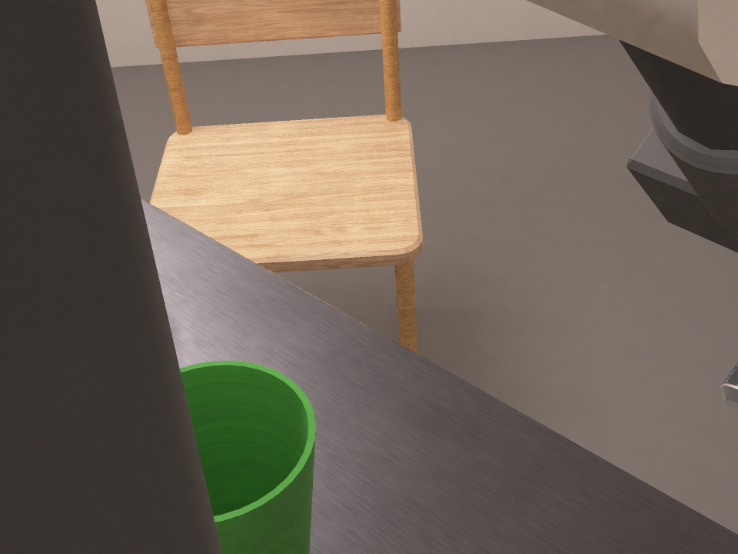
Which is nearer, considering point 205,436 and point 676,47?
point 676,47

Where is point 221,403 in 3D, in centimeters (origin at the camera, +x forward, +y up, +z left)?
(45.0, -5.9, 6.9)

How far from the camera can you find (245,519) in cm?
37.7

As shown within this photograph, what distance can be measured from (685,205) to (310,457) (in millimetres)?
176

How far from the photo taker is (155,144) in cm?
265.0

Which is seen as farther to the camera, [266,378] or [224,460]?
[224,460]

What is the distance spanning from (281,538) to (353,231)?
1099mm

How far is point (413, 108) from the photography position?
2.717m

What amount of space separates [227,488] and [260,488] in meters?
0.016

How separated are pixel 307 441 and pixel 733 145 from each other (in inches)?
8.54

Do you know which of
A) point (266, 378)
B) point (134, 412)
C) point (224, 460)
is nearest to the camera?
point (134, 412)

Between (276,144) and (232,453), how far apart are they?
128.4 centimetres

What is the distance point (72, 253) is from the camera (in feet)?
0.397

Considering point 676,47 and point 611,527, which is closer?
point 676,47

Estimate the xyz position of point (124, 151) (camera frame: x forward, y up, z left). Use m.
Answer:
(0.132, 0.017, 0.033)

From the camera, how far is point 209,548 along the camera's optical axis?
17.9 cm

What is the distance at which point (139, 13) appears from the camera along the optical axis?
2.934 m

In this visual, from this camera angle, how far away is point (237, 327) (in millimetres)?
618

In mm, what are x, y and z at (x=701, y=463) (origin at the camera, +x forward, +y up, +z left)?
(1676, -321, -573)

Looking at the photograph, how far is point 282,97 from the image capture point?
2815 millimetres

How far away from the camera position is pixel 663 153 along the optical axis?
0.327 m

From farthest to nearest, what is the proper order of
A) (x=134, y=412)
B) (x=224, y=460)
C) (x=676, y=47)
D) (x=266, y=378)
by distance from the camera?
(x=224, y=460), (x=266, y=378), (x=676, y=47), (x=134, y=412)

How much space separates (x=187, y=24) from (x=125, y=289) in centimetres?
158.4
